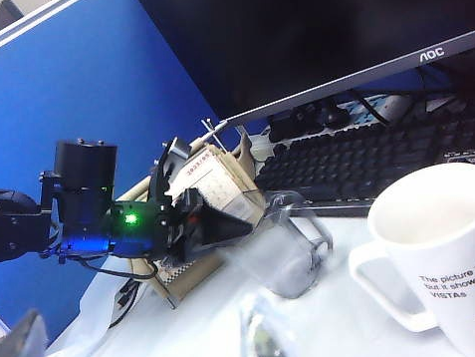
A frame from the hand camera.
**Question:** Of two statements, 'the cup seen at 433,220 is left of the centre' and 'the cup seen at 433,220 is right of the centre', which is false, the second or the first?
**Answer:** the first

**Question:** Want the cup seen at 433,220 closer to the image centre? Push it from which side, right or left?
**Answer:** right

